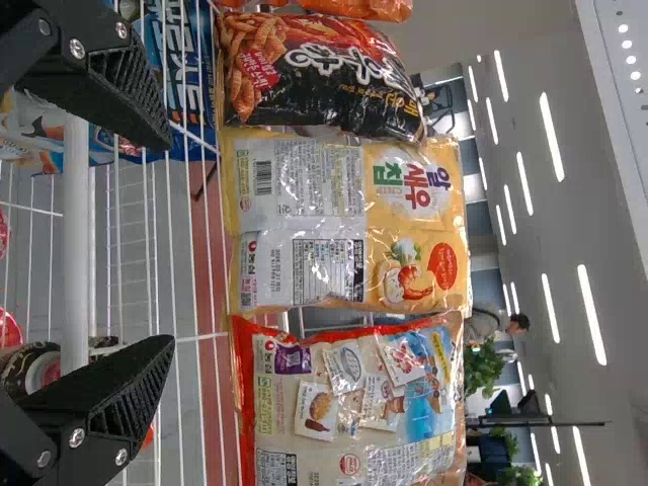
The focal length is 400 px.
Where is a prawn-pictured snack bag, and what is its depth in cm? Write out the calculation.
Position in the image: (379, 434)
Opposite edges: (238, 403), (460, 398)
Apparent size = √((460 - 238)² + (403 - 398)²) = 222 px
Physical size ≈ 18.3 cm
Distance from the camera = focal length × physical size / apparent size = 400 × 18.3 / 222 = 33.0 cm
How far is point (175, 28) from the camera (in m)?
0.415
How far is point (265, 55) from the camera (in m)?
0.346
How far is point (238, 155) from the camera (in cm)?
35.4
